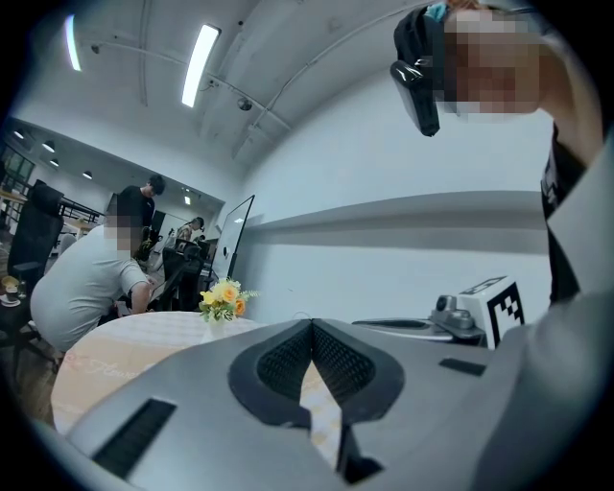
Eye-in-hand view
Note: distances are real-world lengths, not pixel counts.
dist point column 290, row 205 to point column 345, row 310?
Roughly 78.4 cm.
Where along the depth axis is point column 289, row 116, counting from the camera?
Looks like 162.6 cm.
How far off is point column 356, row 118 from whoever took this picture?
The depth is 81.3 cm.
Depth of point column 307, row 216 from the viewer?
Roughly 89.8 cm from the viewpoint.
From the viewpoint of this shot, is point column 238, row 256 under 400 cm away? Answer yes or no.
Yes
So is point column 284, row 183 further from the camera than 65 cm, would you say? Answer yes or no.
Yes
